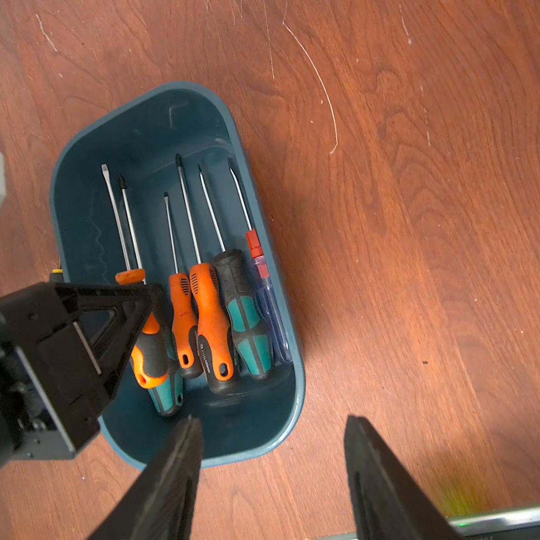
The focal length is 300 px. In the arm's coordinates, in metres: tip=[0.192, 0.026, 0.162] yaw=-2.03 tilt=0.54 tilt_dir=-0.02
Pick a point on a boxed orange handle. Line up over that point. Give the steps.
Boxed orange handle: pixel (213, 327)
Going straight down, the gripper lands at: (327, 339)
Offset right in the image: about -0.089 m
Offset up in the image: about 0.008 m
Image right, in the arm's axes = (cos(yaw), sin(yaw)) = (cos(-2.03), sin(-2.03)) = (-0.443, -0.896)
Image up, in the arm's axes = (-sin(yaw), cos(yaw)) = (0.896, -0.443)
Move = offset right * image right + offset up * image up = -0.089 * (-0.443, -0.896) + 0.008 * (0.896, -0.443) = (0.047, 0.076) m
New position = tip + move = (0.192, 0.026) + (0.047, 0.076) = (0.239, 0.102) m
Distance to move = sqrt(0.047^2 + 0.076^2) = 0.089 m
Lined up before the move (within 0.02 m)? 0.089 >= 0.02, so no
